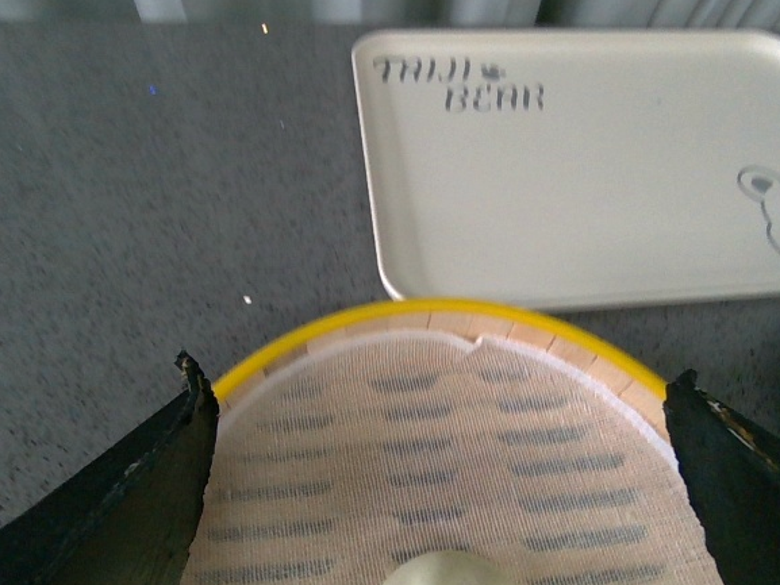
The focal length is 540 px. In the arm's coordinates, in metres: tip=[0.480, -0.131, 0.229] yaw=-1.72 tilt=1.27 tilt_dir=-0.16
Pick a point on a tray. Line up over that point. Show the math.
Tray: pixel (564, 123)
Spot straight below the gripper: (394, 568)
Gap right in the picture ~ 0.130 m
Gap up in the picture ~ 0.315 m
Picture right, in the arm's axes = (cos(yaw), sin(yaw)) = (cos(-1.72), sin(-1.72)) = (-0.149, -0.989)
Picture up, in the arm's axes = (-sin(yaw), cos(yaw)) = (0.989, -0.149)
Move = gap right * picture right + gap up * picture up = 0.130 * (-0.149, -0.989) + 0.315 * (0.989, -0.149) = (0.292, -0.176) m
Target = tip + move = (0.480, -0.131) + (0.292, -0.176) = (0.772, -0.307) m
Length of the move = sqrt(0.292**2 + (-0.176)**2) = 0.341 m
Lined up to begin with (within 0.02 m)? 0.341 >= 0.02, so no
